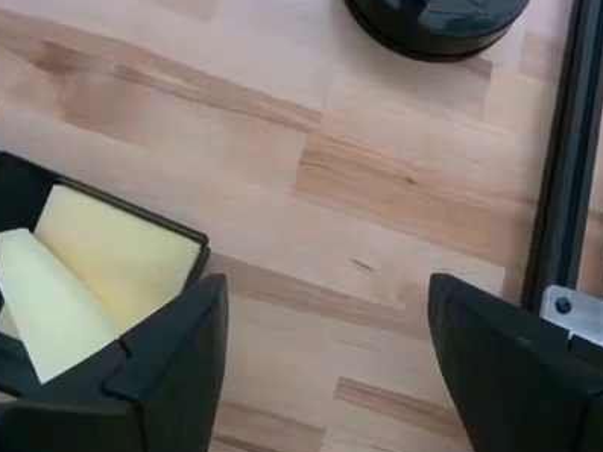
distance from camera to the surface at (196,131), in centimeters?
28.7

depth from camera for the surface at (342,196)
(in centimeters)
29.5

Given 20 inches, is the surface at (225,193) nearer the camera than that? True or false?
true

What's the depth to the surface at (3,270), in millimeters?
211

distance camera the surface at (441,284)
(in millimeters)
103

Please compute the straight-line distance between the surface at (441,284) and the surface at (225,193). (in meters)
0.197

